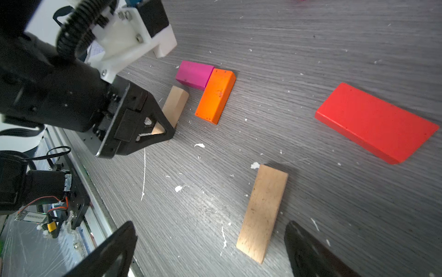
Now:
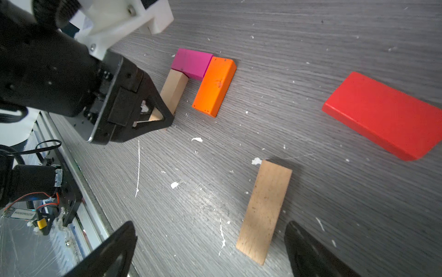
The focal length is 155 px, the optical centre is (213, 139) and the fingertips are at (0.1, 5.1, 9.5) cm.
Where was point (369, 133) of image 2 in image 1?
[357, 139]
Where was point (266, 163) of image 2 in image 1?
[263, 167]
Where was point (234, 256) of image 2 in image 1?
[234, 256]
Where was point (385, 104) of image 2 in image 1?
[371, 112]
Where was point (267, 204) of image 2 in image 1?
[265, 206]
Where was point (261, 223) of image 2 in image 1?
[259, 224]
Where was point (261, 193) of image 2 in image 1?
[259, 195]
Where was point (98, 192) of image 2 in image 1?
[105, 196]
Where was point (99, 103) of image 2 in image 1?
[107, 122]
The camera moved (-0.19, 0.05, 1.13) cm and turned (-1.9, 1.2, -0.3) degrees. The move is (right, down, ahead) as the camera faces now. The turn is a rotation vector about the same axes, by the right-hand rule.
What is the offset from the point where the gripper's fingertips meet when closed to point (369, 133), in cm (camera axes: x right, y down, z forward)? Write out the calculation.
Match in image 1: (357, 139)
Lens distortion: small
Without the rotation = (357, 139) rotated by (1.9, -1.2, 0.3) degrees = (351, 135)
Disparity in x = 351 - 369 = -18 px
Pixels from centre = 351 - 213 = 138 px
Depth = (focal length * move right - pixels from centre * move ahead) / disparity = (155 * (-0.19) - 138 * 1.13) / (-18) = (-29.45 - 155.94) / (-18) = -185.39 / (-18) = 10.3 cm
Right of the camera = (x - centre x) * depth / focal length = (369 - 213) * 10.3 / 155 = 10.4 cm
Down from the camera = (y - centre y) * depth / focal length = (133 - 139) * 10.3 / 155 = -0.4 cm
Offset = (right, down, depth) - fingertips = (10.4, -0.4, 10.3) - (0.1, 5.1, 9.5) = (10.3, -5.5, 0.8) cm
Between the fingers? no
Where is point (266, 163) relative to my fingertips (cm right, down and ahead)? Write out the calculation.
Match in image 1: (263, 167)
Lens distortion: small
Without the rotation = (263, 167) rotated by (1.9, -1.2, 0.3) degrees = (259, 162)
Disparity in x = 259 - 266 = -7 px, too small to triangulate
Estimated depth: about 13.2 cm
Right of the camera = (x - centre x) * depth / focal length = (266 - 213) * 13.2 / 155 = 4.5 cm
Down from the camera = (y - centre y) * depth / focal length = (163 - 139) * 13.2 / 155 = 2.0 cm
Offset = (right, down, depth) - fingertips = (4.5, 2.0, 13.2) - (0.1, 5.1, 9.5) = (4.4, -3.1, 3.7) cm
Between the fingers? no
